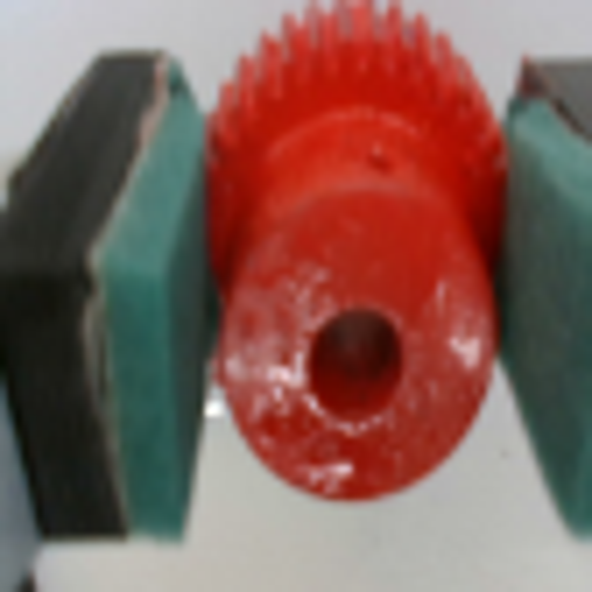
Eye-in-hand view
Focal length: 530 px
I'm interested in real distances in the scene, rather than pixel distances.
Straight-line distance, point 391,525 to point 313,518: 5.5 cm.
The camera is separated from point 313,518 by 35.1 cm.
Measured from the camera, point 391,525 is 35.1 cm away.
